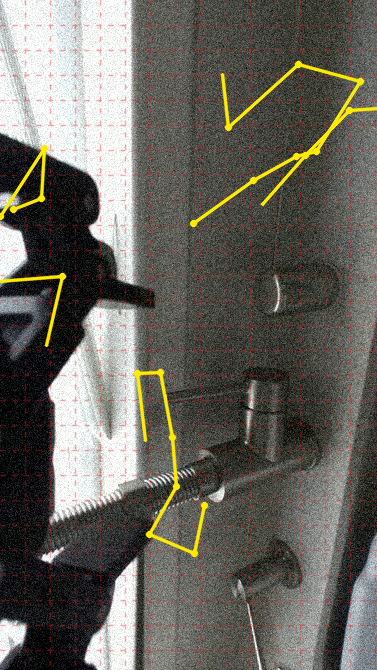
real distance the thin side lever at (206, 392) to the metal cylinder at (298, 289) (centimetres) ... 11.9
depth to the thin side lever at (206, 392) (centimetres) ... 33.5
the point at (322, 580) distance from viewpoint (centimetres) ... 40.8
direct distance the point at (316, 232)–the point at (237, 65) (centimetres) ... 16.0
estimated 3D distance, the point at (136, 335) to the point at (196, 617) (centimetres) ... 42.3
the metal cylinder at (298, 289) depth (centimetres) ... 32.5
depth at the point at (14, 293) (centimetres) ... 10.3
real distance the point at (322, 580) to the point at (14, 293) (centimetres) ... 44.9
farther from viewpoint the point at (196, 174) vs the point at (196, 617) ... point at (196, 617)
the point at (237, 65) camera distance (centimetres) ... 33.2
